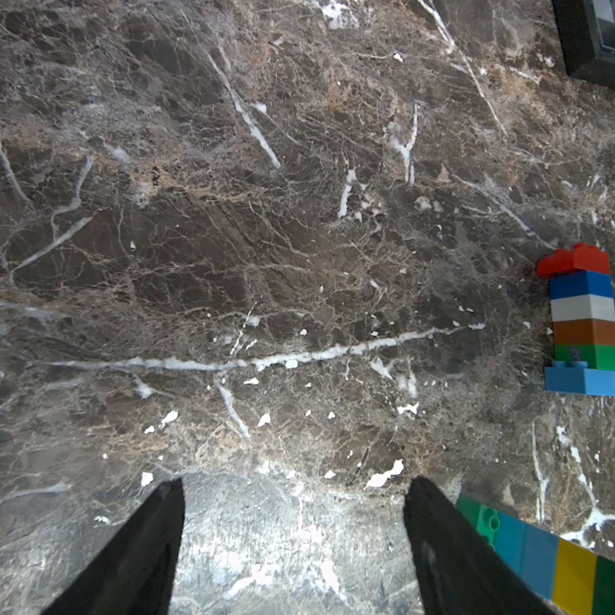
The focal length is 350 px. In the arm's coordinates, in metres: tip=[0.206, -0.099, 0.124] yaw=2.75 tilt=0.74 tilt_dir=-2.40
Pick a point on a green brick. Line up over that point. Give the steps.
Green brick: pixel (600, 357)
Spot straight below the gripper: (218, 429)
Error right in the picture ≈ 0.300 m
Error up in the picture ≈ 0.038 m
Picture right, in the arm's axes = (cos(yaw), sin(yaw)) = (cos(2.75), sin(2.75)) = (-0.924, 0.382)
Picture up, in the arm's axes = (-sin(yaw), cos(yaw)) = (-0.382, -0.924)
Move = error right · picture right + error up · picture up = 0.300 · (-0.924, 0.382) + 0.038 · (-0.382, -0.924) = (-0.292, 0.079) m
Goal = tip + move = (0.206, -0.099) + (-0.292, 0.079) = (-0.086, -0.020) m
Distance to move = √((-0.292)² + 0.079²) = 0.302 m
Lined up already (within 0.02 m)? 0.302 ≥ 0.02, so no
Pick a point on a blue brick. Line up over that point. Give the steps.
Blue brick: pixel (587, 283)
Spot straight below the gripper: (218, 429)
Error right in the picture ≈ 0.297 m
Error up in the picture ≈ 0.097 m
Picture right, in the arm's axes = (cos(yaw), sin(yaw)) = (cos(2.75), sin(2.75)) = (-0.924, 0.382)
Picture up, in the arm's axes = (-sin(yaw), cos(yaw)) = (-0.382, -0.924)
Move = error right · picture right + error up · picture up = 0.297 · (-0.924, 0.382) + 0.097 · (-0.382, -0.924) = (-0.311, 0.024) m
Goal = tip + move = (0.206, -0.099) + (-0.311, 0.024) = (-0.105, -0.075) m
Distance to move = √((-0.311)² + 0.024²) = 0.312 m
Lined up already (within 0.02 m)? 0.312 ≥ 0.02, so no
